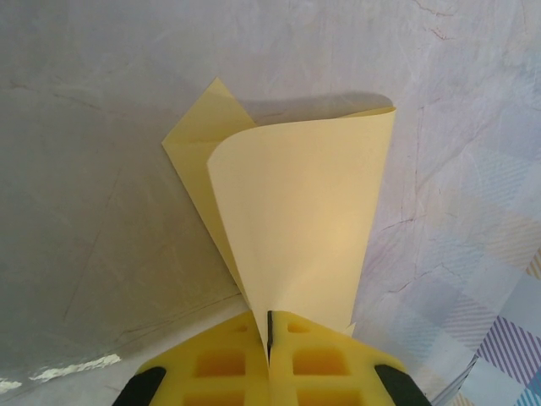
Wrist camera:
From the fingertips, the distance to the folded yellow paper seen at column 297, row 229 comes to 3 cm.
